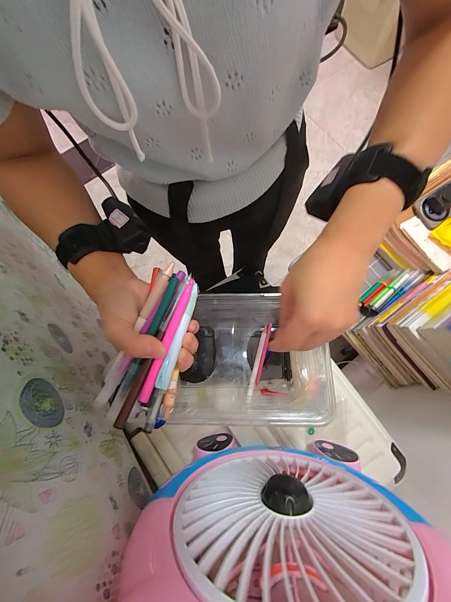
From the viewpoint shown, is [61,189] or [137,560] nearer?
[137,560]

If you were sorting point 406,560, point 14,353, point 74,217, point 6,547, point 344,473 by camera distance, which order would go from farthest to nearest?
point 74,217 → point 344,473 → point 14,353 → point 406,560 → point 6,547

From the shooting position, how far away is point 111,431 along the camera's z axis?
0.964ft

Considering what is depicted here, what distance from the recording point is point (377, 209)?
0.207m

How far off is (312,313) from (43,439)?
233 millimetres

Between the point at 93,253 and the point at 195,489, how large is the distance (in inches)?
10.17

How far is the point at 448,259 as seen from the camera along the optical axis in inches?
23.19

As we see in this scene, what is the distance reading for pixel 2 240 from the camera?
343mm

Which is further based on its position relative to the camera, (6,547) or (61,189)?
(61,189)

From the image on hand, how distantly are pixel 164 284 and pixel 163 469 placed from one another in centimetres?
27.6

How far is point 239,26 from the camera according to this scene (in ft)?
0.497

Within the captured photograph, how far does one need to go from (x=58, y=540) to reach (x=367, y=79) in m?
2.052

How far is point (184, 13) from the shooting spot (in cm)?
15.1

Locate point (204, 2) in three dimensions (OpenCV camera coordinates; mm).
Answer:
(-12, -174, 147)

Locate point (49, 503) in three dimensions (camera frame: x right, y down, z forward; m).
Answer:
(-0.123, 0.142, 0.177)

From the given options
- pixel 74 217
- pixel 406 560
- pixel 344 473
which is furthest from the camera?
pixel 74 217

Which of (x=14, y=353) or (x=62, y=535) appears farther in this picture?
(x=14, y=353)

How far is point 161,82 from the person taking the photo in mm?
178

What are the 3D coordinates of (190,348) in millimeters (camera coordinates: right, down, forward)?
(-35, 46, 246)

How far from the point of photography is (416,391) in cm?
57.9

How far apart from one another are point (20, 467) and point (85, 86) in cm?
26.0

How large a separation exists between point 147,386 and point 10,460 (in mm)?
98

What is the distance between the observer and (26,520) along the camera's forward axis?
0.161 metres
